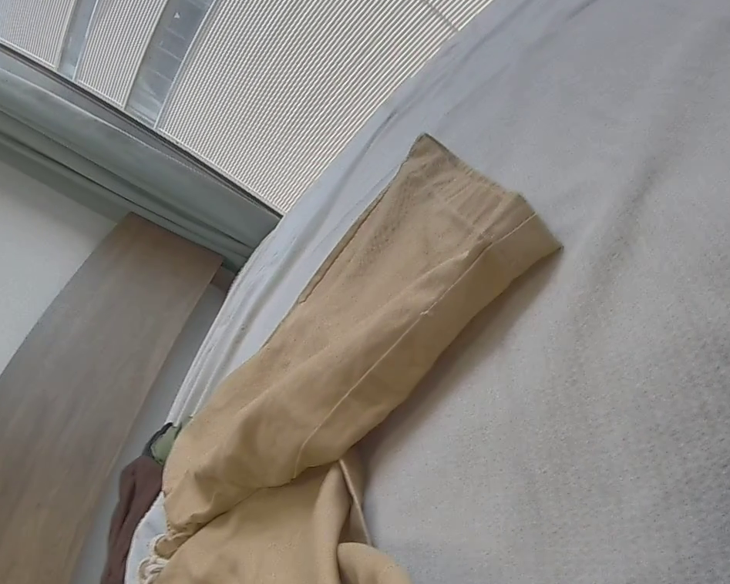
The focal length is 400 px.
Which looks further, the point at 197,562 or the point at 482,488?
the point at 197,562

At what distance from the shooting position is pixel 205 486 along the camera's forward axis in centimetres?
24.5

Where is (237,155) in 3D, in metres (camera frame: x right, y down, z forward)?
(-0.417, -0.462, 1.314)

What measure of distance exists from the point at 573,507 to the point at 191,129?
149.2 cm

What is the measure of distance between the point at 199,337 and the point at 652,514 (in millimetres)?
1373

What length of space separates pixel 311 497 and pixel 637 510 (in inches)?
5.92

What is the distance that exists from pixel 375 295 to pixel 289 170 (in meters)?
1.18

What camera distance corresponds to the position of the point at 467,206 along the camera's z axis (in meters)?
0.23

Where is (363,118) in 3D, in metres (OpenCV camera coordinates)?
(-0.009, -0.519, 1.188)

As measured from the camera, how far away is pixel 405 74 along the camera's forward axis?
43.08 inches

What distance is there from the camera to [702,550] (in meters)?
0.05

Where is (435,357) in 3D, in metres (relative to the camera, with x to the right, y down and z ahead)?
(0.028, 0.025, 0.156)

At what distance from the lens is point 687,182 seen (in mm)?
110

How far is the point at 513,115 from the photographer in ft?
0.87

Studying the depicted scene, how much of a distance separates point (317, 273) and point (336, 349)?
228 millimetres

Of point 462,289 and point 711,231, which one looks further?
point 462,289

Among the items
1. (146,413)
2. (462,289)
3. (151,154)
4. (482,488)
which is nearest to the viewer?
(482,488)

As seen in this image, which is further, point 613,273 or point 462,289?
point 462,289

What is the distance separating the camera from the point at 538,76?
273 millimetres

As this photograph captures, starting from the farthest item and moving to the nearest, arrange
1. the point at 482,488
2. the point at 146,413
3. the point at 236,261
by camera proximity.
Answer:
the point at 236,261 > the point at 146,413 > the point at 482,488

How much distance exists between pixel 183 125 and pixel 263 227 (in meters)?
0.44

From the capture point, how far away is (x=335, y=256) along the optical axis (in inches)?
15.48

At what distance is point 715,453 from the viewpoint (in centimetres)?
6.1
